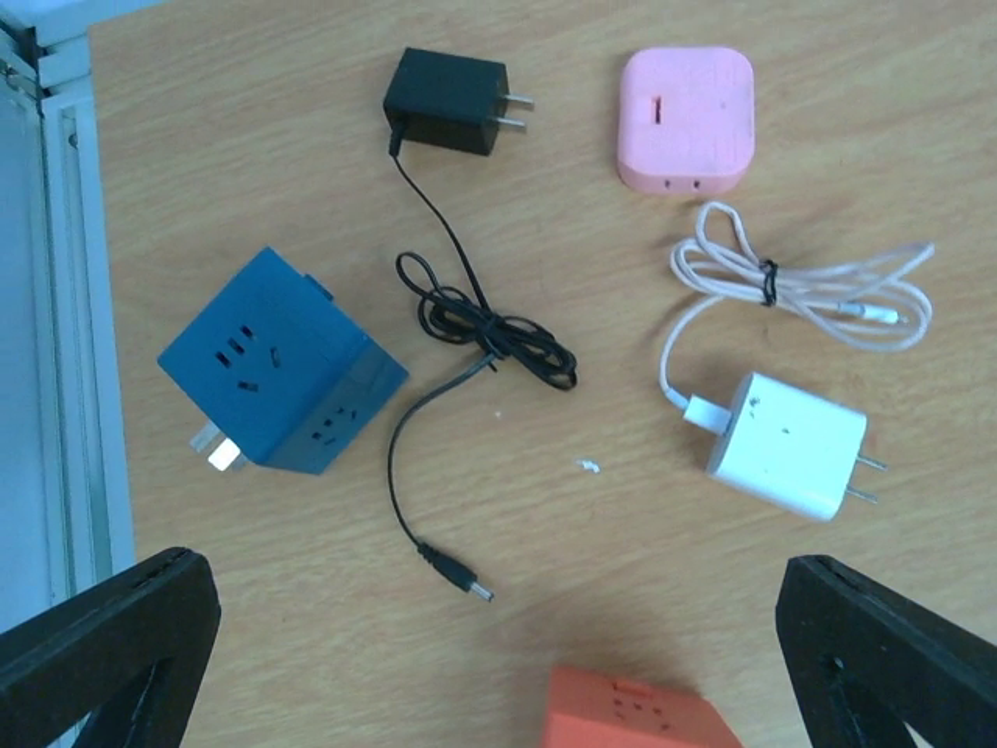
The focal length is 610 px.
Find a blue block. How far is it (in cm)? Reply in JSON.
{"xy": [274, 365], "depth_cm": 21.3}
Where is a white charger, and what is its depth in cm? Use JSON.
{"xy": [787, 448], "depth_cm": 21.5}
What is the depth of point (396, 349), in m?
0.27
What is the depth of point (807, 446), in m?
0.21
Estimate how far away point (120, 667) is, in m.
0.07
